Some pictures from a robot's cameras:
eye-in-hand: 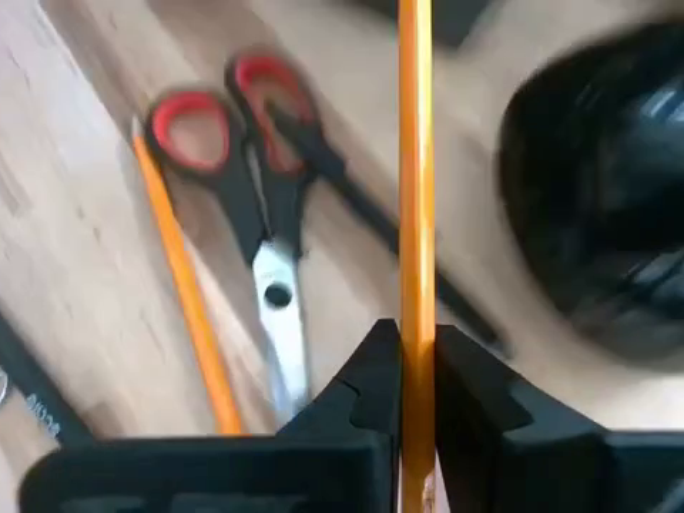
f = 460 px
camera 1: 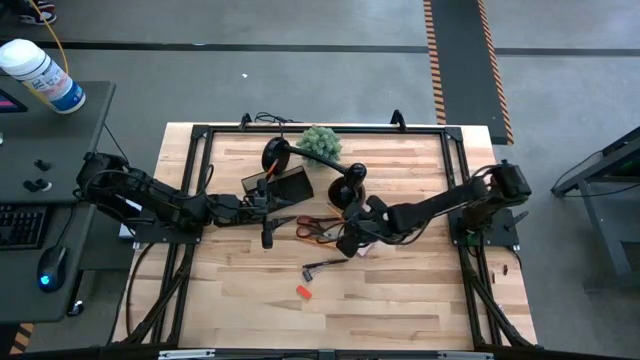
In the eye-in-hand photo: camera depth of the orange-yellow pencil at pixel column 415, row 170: 88 millimeters
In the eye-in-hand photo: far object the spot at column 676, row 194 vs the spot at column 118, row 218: the spot at column 118, row 218
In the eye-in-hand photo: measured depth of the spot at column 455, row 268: 186 millimeters
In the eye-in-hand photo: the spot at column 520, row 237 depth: 154 millimeters
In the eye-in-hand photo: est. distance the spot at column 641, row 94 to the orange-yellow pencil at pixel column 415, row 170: 83 millimeters
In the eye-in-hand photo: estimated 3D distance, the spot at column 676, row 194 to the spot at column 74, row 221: 222 millimeters
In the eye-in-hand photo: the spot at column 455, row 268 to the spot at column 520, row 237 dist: 37 millimeters
